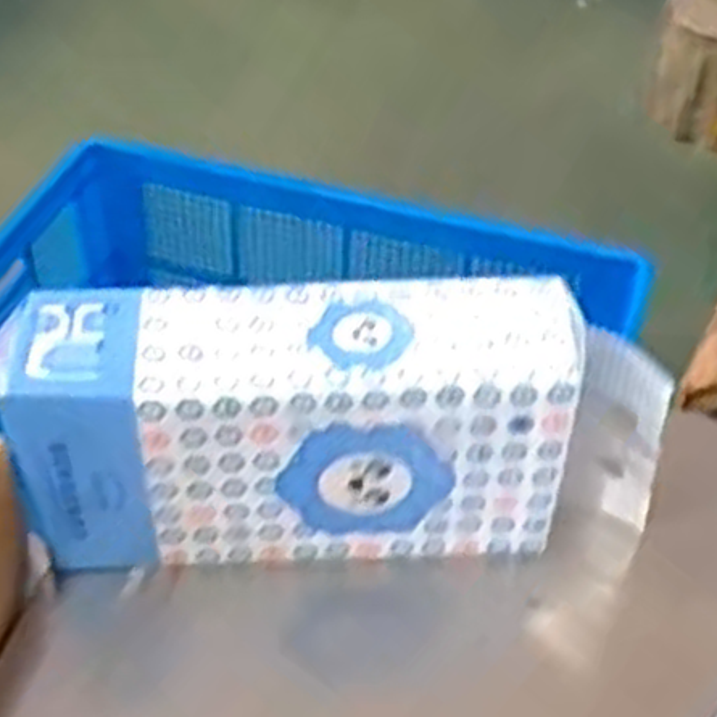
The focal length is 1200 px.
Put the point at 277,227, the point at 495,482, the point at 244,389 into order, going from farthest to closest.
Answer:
the point at 277,227
the point at 495,482
the point at 244,389

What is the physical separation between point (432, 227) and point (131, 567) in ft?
3.14

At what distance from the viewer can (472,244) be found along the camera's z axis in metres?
1.58

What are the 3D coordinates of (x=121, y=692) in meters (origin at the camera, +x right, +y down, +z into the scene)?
(-0.146, 0.206, 0.727)

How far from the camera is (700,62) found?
2.49 metres

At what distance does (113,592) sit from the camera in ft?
2.44

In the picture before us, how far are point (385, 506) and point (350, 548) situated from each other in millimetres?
52

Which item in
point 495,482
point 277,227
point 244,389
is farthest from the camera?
point 277,227

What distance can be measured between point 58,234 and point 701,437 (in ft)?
3.13

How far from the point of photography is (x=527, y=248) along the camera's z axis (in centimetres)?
155.6

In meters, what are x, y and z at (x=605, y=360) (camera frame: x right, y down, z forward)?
(0.136, 0.002, 0.678)

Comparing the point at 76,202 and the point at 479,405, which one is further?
the point at 76,202

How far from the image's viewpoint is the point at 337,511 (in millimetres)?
719

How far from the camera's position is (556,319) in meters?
0.68

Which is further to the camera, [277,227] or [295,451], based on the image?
[277,227]

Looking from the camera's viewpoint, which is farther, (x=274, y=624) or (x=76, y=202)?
(x=76, y=202)

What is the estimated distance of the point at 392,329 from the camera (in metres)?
0.67

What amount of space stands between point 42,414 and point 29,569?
123 millimetres

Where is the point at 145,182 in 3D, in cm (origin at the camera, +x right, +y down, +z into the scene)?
(-31.1, -25.5, 175.7)

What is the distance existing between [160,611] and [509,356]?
28.0 centimetres

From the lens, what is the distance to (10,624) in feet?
2.33

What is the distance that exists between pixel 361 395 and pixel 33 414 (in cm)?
18.0

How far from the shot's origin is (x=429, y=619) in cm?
75.9
